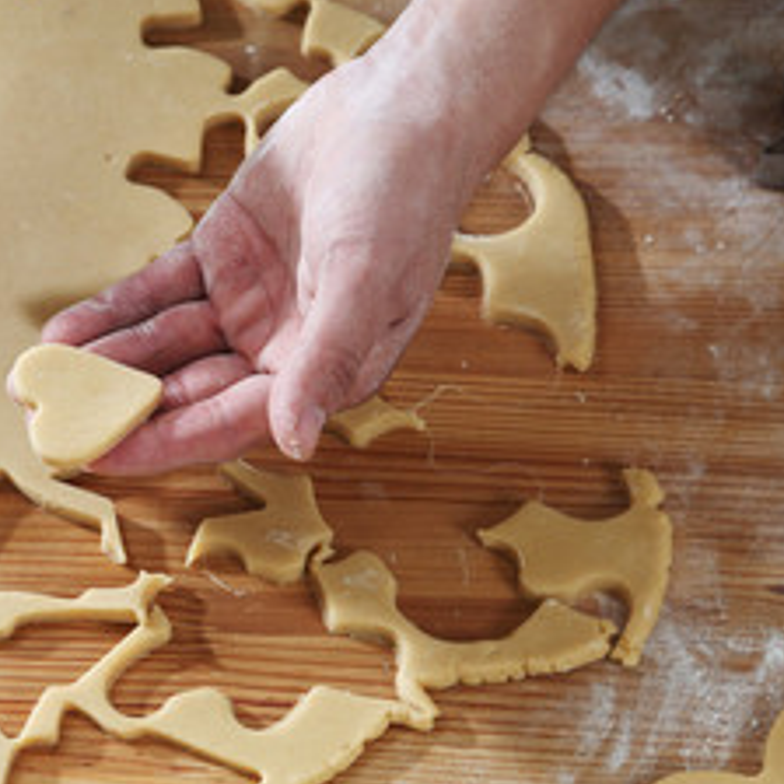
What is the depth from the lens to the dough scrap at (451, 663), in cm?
83.0
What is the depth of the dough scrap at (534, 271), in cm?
91.0
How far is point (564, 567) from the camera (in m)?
0.844
